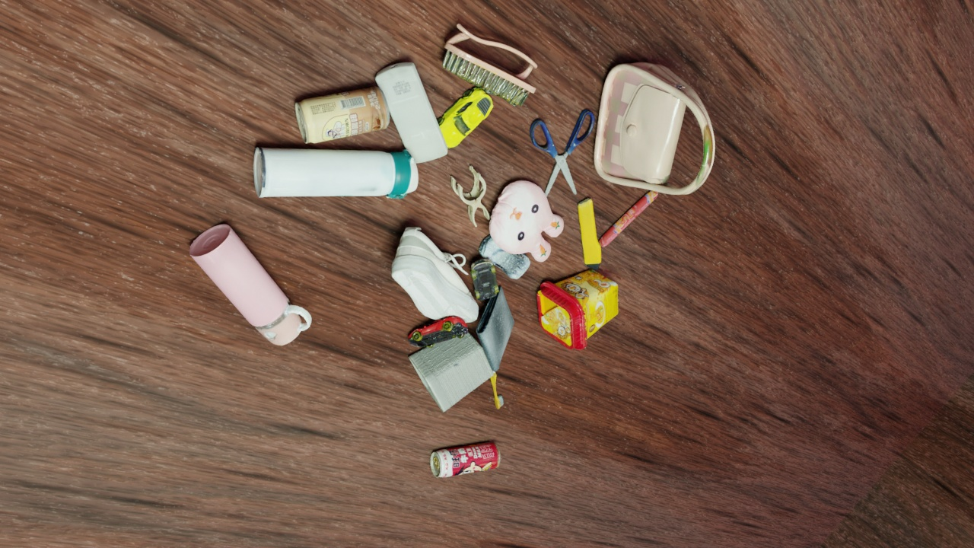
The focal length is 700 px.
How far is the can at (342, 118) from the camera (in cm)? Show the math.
Opposite edges: (297, 123), (387, 106)
Actual size ≈ 12.3 cm
Size in pixels = √((387 − 297)² + (123 − 106)²) = 92 px
Distance from the camera = focal length × actual size ÷ size in pixels = 700 × 12.3 ÷ 92 = 93.6 cm
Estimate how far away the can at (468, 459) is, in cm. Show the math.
Opposite edges: (430, 465), (499, 454)
Actual size ≈ 13.9 cm
Size in pixels = √((499 − 430)² + (465 − 454)²) = 70 px
Distance from the camera = focal length × actual size ÷ size in pixels = 700 × 13.9 ÷ 70 = 139.0 cm
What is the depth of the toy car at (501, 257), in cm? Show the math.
Opposite edges: (482, 240), (526, 271)
Actual size ≈ 9.3 cm
Size in pixels = √((526 − 482)² + (271 − 240)²) = 54 px
Distance from the camera = focal length × actual size ÷ size in pixels = 700 × 9.3 ÷ 54 = 120.6 cm
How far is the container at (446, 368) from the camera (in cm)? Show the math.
Opposite edges: (424, 385), (481, 347)
Actual size ≈ 12.2 cm
Size in pixels = √((481 − 424)² + (385 − 347)²) = 69 px
Distance from the camera = focal length × actual size ÷ size in pixels = 700 × 12.2 ÷ 69 = 123.8 cm
